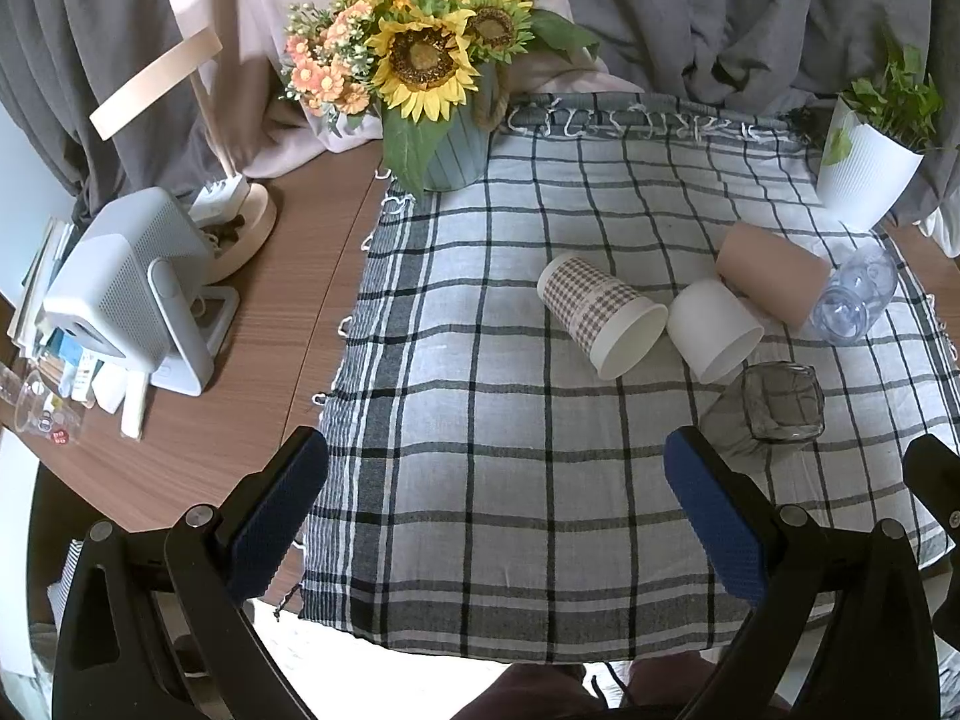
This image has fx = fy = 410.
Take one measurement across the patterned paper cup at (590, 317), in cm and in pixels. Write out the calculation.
True size ≈ 10.6 cm
Opposite edges: (537, 287), (648, 351)
Size in pixels = √((648 − 537)² + (351 − 287)²) = 128 px
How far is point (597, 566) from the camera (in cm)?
24.1
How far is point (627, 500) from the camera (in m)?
0.266
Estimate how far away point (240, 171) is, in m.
0.564
